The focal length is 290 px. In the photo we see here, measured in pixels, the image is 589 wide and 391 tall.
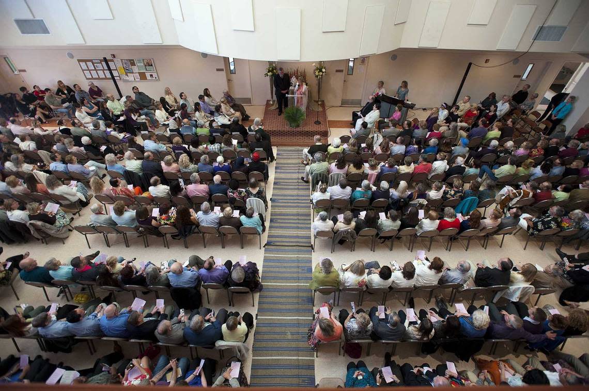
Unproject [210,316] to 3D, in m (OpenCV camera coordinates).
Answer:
(-1.45, 2.10, 4.93)

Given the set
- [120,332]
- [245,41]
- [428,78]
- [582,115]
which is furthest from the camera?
[428,78]

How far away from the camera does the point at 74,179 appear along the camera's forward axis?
28.6 feet

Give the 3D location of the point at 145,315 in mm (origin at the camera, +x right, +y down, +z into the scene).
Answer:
(-2672, 2153, 5113)

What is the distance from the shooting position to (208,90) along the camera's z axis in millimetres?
12922

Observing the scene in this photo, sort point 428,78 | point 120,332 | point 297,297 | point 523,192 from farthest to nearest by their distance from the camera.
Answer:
point 428,78 > point 523,192 > point 297,297 > point 120,332

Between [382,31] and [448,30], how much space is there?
3.00m

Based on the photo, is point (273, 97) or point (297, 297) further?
point (273, 97)

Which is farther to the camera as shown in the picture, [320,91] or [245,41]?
[320,91]

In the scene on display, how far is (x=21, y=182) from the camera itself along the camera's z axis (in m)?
7.63

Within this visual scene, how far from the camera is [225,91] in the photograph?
12594mm

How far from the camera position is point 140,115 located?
12.1 metres

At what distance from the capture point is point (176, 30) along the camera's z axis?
404 inches

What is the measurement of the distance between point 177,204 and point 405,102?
9.52 meters

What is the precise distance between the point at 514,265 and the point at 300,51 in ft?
26.6

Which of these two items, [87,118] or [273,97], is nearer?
[87,118]

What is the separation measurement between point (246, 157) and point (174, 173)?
2.12 metres

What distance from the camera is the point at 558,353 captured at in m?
4.89

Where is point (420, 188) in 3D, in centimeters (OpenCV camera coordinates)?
(306, -17, 695)

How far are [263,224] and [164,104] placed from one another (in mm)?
8215

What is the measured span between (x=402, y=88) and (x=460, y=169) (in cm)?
582

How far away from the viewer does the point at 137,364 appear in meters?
4.26

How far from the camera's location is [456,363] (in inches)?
202
